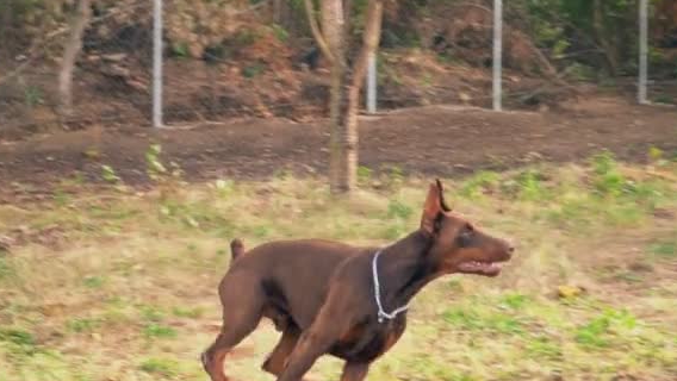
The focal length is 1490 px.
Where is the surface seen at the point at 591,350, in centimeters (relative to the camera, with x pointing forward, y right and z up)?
(813, 138, -88)

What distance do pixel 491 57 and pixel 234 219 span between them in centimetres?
688

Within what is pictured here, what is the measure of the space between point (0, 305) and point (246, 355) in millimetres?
1867

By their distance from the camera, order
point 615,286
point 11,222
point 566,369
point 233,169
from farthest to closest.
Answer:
point 233,169 > point 11,222 > point 615,286 > point 566,369

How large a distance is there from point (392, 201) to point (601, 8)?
676 cm

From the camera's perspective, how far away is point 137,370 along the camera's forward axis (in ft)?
25.5

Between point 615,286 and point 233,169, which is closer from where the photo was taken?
point 615,286

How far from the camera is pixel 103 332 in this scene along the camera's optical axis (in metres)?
8.57

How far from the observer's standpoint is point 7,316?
890 cm

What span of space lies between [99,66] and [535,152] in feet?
15.7

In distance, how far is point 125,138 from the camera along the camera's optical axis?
14.9 m

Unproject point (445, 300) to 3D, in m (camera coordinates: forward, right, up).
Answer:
(9.39, 0.67, -0.70)

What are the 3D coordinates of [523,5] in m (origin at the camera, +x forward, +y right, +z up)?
(17.80, 2.22, 2.22)

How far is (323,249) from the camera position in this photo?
6737 millimetres

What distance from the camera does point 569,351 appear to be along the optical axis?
8083 mm

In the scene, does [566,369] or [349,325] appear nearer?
[349,325]

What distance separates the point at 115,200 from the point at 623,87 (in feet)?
25.1

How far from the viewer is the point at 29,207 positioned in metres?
12.3

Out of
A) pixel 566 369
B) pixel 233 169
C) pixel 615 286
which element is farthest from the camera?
pixel 233 169

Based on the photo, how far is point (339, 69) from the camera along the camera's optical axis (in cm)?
1221

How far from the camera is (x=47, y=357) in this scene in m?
7.91

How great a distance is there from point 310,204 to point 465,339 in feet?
12.7

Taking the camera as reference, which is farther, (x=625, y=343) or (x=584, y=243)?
(x=584, y=243)
